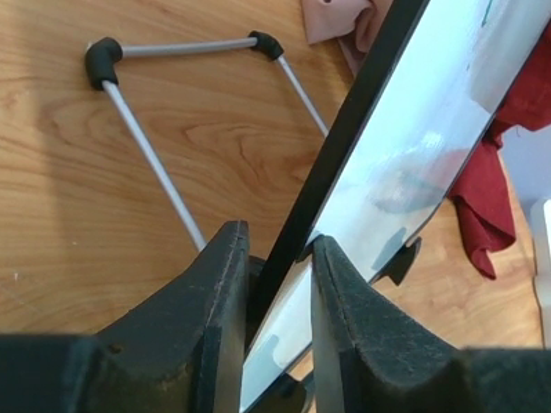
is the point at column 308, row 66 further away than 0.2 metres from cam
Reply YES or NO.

YES

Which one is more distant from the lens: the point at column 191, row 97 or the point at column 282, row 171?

The point at column 282, row 171

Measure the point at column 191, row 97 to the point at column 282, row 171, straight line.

0.07 metres

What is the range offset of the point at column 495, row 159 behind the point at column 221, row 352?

0.51 metres

